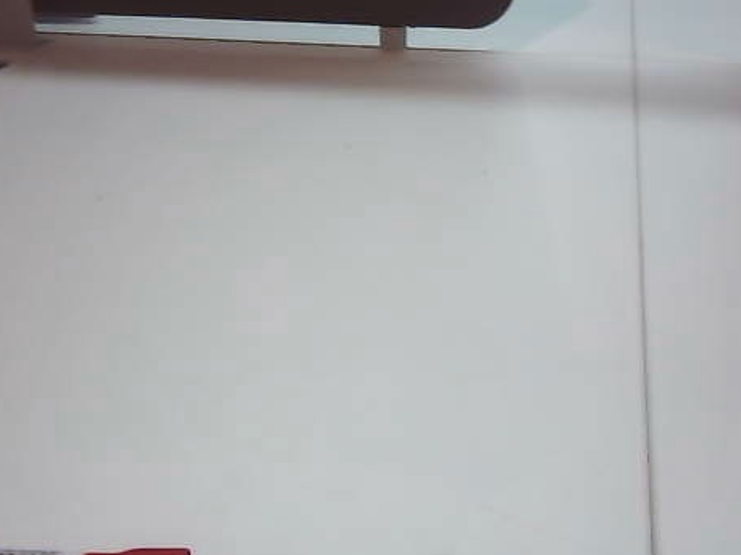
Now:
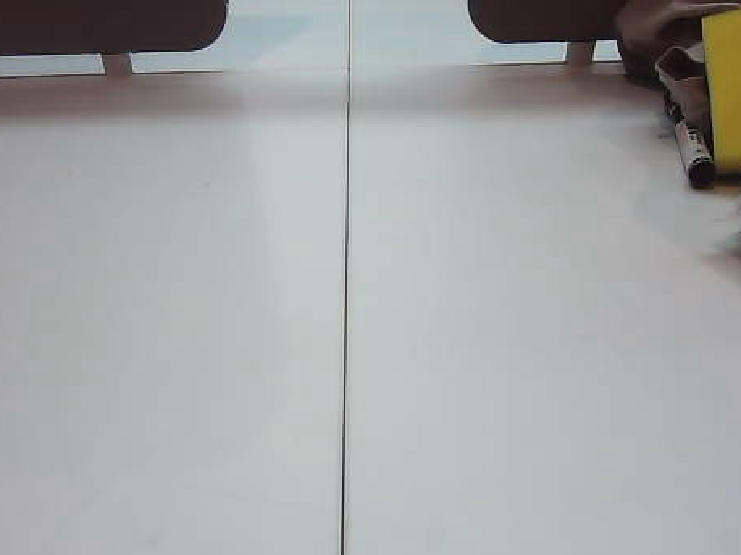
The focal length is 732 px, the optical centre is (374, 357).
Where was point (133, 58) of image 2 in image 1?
[410, 33]
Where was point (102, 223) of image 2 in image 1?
[380, 201]
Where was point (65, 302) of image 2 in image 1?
[347, 279]
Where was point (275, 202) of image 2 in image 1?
[558, 198]
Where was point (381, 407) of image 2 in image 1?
[693, 453]
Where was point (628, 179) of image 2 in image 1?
out of view
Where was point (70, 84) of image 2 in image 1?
[345, 55]
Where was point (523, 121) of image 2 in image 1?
out of view
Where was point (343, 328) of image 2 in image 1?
[641, 351]
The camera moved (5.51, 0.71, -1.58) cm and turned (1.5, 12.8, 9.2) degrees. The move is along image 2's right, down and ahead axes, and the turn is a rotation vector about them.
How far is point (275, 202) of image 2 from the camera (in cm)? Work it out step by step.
In image 1: (558, 198)
Lens distortion: small
Without the rotation = (558, 198) rotated by (-1.5, -12.8, -9.2) degrees = (366, 208)
Shift in x = 366 - 275 = 91 px
Pixels from centre = 366 - 374 = -8 px
Depth = (focal length × move right - pixels from centre × move ahead) / shift = (732 × 5.51 - (-8) × (-1.58)) / 91 = (4033.32 - 12.64) / 91 = 4020.68 / 91 = 44.2 cm
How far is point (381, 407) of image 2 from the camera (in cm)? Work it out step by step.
In image 1: (693, 453)
Lens distortion: small
Without the rotation = (693, 453) rotated by (-1.5, -12.8, -9.2) degrees = (526, 429)
Shift in x = 526 - 381 = 145 px
Pixels from centre = 526 - 374 = 152 px
Depth = (focal length × move right - pixels from centre × move ahead) / shift = (732 × 5.51 - 152 × (-1.58)) / 145 = (4033.32 - (-240.16)) / 145 = 4273.48 / 145 = 29.5 cm
